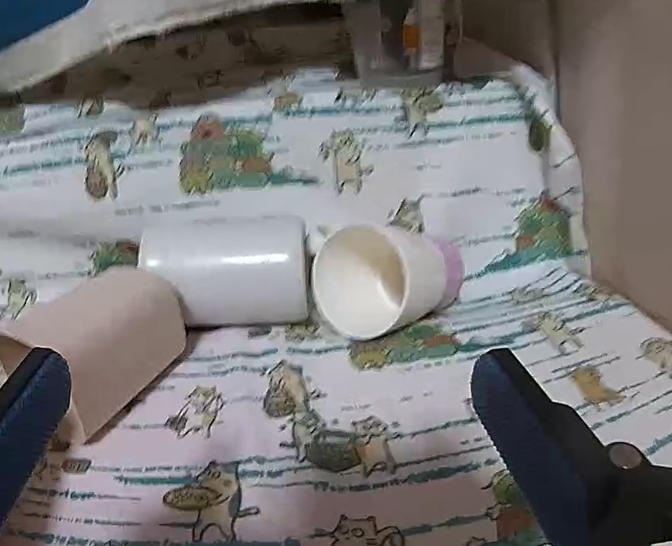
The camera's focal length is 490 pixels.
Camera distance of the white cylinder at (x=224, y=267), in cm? 31.1 cm.
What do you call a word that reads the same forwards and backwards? It is called a palindrome.
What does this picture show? Three pale, cup-like objects lie on their sides on a cat-print cloth, with dark gripper fingers at the edges of the view.
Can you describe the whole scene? A white cloth printed with cartoon cats and teal lines covers the surface, and a beige, a white and a cream cup-like object lie on it. Dark gripper fingers reach in from the lower left and right. A clear container stands at the back, and a plain beige surface rises on the right.
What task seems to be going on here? Probably picking up or arranging cups
